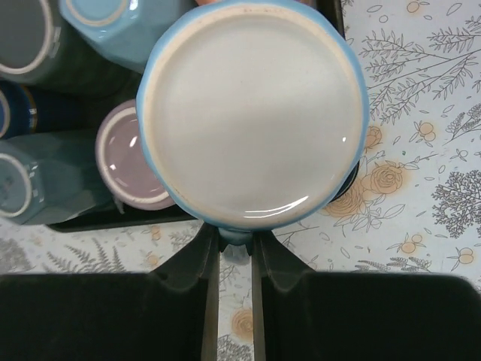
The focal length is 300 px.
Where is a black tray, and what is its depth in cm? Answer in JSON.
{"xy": [101, 219], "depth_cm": 31.5}
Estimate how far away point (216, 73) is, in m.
0.09
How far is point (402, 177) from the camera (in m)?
0.26
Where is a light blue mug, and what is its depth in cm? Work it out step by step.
Location: (252, 104)
Opposite edges: (184, 15), (320, 207)
Size in pixels = sqrt((320 - 184)**2 + (207 - 15)**2) = 235 px
True size ~ 7.4 cm
Depth = focal length * true size / size in pixels = 300 * 7.4 / 235 = 9.4 cm
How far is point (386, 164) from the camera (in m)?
0.26
